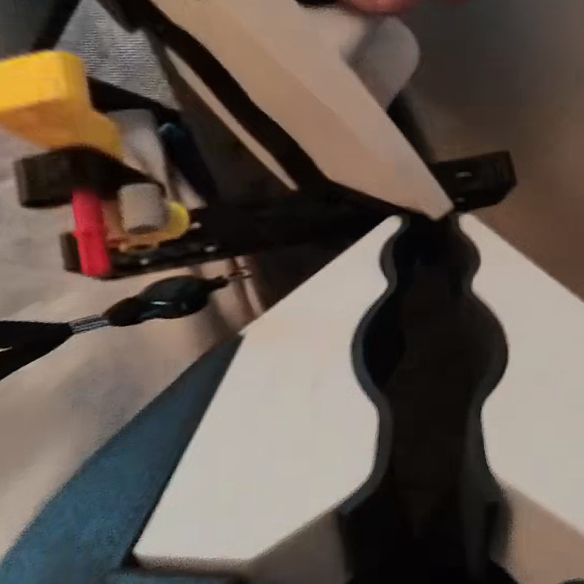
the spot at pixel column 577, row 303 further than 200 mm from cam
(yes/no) no
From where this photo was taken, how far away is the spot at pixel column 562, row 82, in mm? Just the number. 200
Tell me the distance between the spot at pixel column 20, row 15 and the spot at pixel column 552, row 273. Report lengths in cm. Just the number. 41.0
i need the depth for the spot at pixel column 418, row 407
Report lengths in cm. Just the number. 24.5
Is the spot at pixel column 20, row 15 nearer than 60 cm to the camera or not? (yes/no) yes
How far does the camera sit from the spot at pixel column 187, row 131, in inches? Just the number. 13.0
